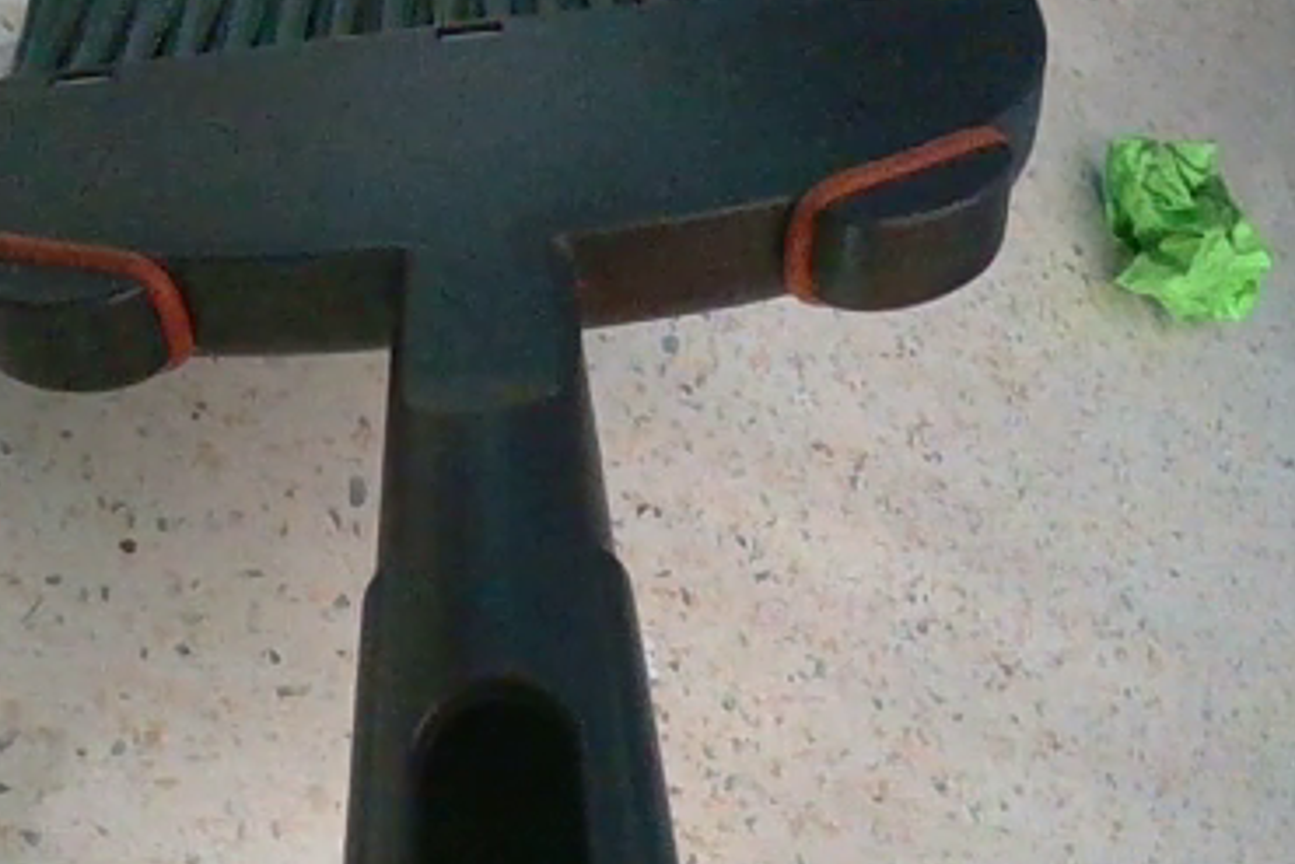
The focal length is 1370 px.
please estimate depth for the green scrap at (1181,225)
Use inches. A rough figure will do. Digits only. 15
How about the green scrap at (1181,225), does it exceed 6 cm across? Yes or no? no
